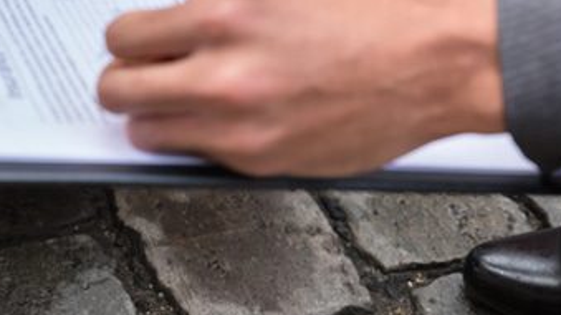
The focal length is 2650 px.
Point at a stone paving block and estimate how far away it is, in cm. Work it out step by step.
Pixel: (242, 257)
Edge pixels: (123, 221), (368, 294)
Size in the image = √((368 - 123)² + (294 - 221)²) = 256 px
Physical size ≈ 12.8 cm
Distance from the camera = focal length · physical size / size in the image = 2650 · 12.8 / 256 = 132.5 cm
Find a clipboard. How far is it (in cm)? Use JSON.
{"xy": [153, 173], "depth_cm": 98.5}
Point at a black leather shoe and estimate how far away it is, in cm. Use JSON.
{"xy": [555, 281], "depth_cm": 128.4}
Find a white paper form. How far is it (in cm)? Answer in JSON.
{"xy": [67, 67], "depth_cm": 103.2}
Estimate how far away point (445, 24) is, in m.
0.997
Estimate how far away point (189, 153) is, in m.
0.993
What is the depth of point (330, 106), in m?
0.979
